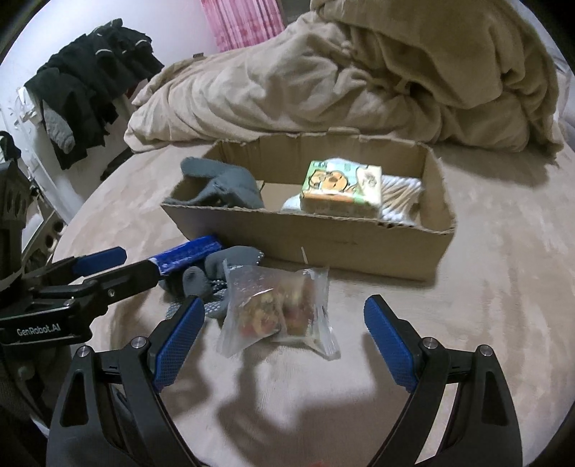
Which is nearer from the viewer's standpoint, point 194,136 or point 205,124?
point 205,124

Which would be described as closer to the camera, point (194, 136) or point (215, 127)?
point (215, 127)

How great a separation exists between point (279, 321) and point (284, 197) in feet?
0.52

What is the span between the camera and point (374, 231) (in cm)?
13.4

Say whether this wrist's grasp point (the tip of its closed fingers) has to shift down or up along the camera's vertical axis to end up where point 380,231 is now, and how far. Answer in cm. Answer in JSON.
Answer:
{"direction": "up", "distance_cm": 3.9}

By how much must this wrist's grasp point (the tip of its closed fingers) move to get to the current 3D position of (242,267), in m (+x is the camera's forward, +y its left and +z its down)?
(0.036, 0.033, -0.012)

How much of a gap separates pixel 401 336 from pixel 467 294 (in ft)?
0.42

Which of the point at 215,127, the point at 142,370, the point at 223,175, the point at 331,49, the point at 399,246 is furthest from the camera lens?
the point at 215,127

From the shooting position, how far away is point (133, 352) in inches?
2.37

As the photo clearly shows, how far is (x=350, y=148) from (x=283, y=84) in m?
0.18

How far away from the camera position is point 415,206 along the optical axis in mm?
211

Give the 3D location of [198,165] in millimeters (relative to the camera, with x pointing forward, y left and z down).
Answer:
(227, 96, -78)

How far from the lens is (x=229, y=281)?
159mm

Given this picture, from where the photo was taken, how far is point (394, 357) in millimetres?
72

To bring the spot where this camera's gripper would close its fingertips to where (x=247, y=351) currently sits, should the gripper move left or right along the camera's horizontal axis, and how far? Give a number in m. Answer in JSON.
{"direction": "left", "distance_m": 0.031}

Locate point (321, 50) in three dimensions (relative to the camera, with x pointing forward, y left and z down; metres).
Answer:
(0.258, -0.059, -0.295)

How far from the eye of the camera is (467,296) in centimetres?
13.7

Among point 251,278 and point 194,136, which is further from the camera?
point 194,136

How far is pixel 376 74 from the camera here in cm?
27.0

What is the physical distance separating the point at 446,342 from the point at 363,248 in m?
0.10

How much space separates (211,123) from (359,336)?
452 millimetres

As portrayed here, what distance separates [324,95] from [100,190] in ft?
2.29

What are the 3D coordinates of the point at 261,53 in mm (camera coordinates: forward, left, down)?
(305, 41, -336)

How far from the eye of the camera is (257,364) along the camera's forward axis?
5.95 inches

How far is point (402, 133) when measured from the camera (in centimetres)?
29.2

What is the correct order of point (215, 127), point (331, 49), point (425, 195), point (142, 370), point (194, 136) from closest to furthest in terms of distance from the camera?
point (142, 370) < point (425, 195) < point (331, 49) < point (215, 127) < point (194, 136)

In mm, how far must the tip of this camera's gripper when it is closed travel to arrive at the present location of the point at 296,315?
23
